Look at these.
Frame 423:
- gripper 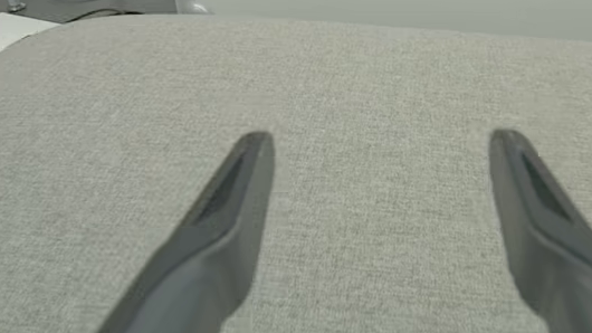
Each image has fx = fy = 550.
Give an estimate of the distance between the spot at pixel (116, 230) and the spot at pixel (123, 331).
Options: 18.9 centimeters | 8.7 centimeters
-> 18.9 centimeters
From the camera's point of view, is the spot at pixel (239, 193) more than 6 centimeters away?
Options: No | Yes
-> Yes
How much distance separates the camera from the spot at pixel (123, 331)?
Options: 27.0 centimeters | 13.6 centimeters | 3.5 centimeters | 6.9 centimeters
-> 6.9 centimeters
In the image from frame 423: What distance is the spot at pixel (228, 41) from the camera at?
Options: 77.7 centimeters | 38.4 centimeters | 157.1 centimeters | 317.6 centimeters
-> 38.4 centimeters
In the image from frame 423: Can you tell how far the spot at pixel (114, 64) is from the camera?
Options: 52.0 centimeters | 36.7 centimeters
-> 36.7 centimeters
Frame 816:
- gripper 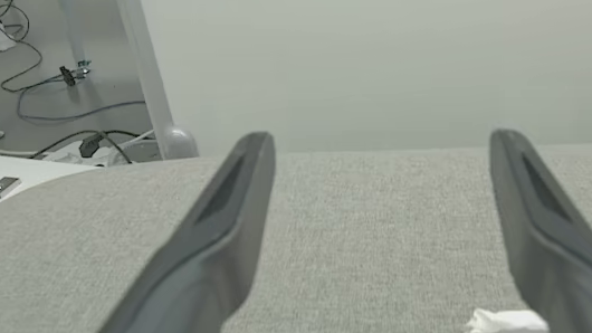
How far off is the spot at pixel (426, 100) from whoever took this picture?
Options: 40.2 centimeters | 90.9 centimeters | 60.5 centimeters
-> 60.5 centimeters
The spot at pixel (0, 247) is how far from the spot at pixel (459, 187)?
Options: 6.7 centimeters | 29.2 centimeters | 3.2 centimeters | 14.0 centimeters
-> 29.2 centimeters
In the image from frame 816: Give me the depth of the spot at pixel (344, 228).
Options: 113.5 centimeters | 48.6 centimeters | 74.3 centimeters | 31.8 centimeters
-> 31.8 centimeters
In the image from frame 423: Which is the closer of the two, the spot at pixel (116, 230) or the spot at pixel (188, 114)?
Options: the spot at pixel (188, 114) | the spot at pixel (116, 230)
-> the spot at pixel (116, 230)
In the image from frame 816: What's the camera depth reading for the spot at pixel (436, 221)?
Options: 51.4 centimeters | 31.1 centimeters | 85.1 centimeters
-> 31.1 centimeters
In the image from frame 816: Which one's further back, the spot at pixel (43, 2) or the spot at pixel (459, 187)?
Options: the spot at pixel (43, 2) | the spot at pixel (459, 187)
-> the spot at pixel (43, 2)
